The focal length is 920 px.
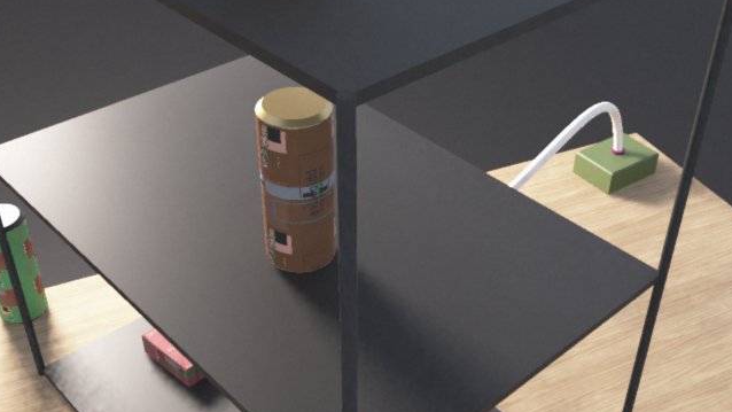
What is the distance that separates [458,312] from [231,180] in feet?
0.813

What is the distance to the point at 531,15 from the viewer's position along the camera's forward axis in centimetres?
43.2

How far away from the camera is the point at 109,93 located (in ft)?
9.224

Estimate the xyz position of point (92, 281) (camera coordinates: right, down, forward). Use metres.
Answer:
(-0.326, 0.091, 1.114)

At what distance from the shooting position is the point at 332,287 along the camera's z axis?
684 mm

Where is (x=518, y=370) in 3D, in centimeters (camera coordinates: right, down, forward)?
(10.3, 11.1, 61.5)

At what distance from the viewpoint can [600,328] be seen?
1046 millimetres

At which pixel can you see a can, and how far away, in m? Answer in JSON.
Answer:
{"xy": [21, 259], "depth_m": 1.008}

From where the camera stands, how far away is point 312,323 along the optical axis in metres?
0.653

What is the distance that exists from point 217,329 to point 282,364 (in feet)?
0.192

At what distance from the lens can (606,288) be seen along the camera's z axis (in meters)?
0.683

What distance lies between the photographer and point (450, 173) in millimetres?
807

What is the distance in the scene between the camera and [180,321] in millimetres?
654
